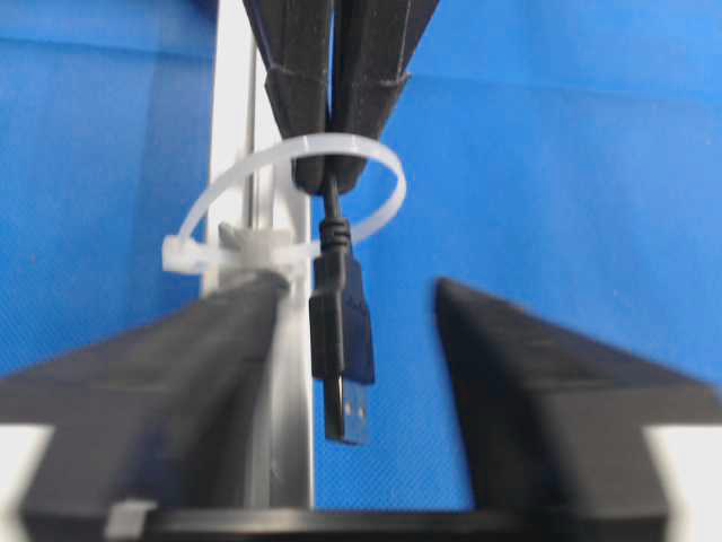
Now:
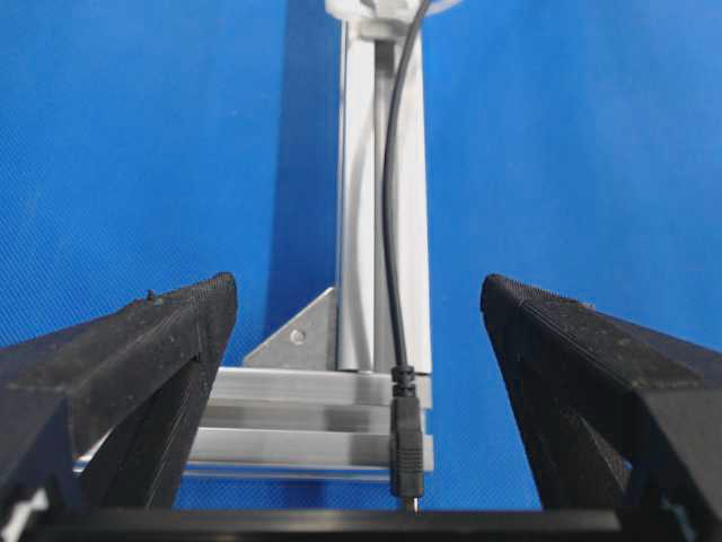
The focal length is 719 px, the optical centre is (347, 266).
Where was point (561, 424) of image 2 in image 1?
on the gripper
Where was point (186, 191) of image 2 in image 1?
out of view
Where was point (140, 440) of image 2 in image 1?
on the gripper
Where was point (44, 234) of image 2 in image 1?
out of view
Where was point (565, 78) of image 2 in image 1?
[539, 284]
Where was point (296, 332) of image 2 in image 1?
out of view
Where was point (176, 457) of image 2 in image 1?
on the gripper
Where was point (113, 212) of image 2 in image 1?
out of view
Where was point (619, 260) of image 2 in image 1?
out of view
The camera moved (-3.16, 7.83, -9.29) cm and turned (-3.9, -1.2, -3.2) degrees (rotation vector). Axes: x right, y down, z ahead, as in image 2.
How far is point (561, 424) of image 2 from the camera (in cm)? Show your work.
Match in image 1: it moves with the camera, so can't triangulate
Depth ≈ 12.1 cm
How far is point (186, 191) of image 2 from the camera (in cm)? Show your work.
Match in image 1: out of view, so can't triangulate
Depth ≈ 27.0 cm
